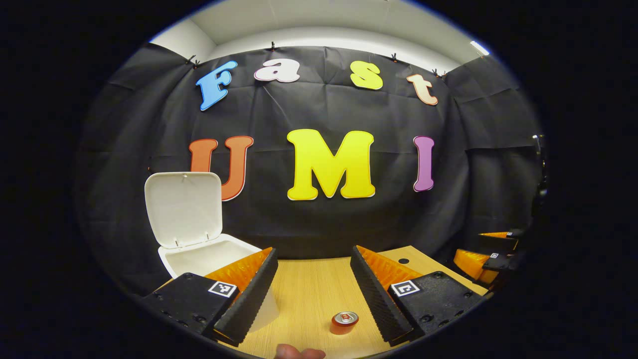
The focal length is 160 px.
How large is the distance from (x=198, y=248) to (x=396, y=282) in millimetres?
390

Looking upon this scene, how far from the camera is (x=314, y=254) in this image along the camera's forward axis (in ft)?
2.10

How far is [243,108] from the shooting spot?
574mm

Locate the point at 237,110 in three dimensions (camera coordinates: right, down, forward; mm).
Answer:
(-355, -367, 570)

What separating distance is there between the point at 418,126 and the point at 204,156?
1001mm

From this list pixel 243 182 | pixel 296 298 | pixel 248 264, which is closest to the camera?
pixel 248 264

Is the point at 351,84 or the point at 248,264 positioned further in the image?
the point at 351,84

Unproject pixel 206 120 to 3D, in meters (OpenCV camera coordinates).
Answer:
(-0.517, -0.335, 0.547)

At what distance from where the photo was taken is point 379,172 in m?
0.62

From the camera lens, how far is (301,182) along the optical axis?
1.952ft

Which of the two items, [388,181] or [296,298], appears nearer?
[296,298]

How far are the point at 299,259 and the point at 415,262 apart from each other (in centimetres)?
52.5

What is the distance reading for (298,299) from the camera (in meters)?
0.39

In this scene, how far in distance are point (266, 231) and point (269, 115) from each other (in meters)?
0.53

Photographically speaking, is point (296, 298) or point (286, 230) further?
point (286, 230)

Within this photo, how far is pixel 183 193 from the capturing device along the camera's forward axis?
0.25 metres

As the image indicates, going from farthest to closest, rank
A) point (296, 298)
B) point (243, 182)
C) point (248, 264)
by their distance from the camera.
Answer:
point (243, 182) → point (296, 298) → point (248, 264)

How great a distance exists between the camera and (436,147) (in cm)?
64.4

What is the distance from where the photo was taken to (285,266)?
0.59 meters

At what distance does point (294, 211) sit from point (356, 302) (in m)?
0.44

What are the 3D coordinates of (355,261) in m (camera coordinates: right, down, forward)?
(0.033, 0.078, 0.124)

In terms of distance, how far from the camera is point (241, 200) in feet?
1.85

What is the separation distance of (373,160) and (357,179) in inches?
4.57
